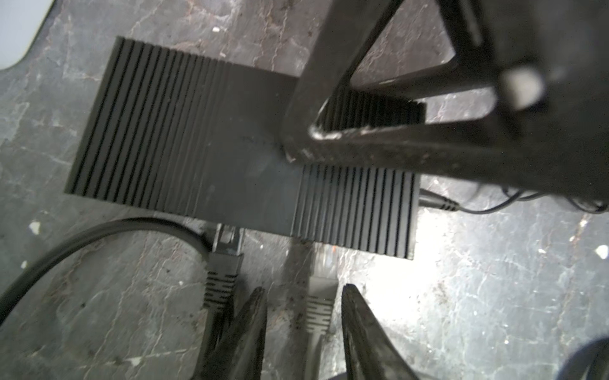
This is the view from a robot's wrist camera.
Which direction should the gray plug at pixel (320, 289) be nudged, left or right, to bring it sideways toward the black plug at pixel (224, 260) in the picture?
left
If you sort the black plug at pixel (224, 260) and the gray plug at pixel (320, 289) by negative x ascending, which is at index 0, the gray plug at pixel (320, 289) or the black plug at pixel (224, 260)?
the gray plug
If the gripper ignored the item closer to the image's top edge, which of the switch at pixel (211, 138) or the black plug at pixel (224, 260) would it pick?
the black plug
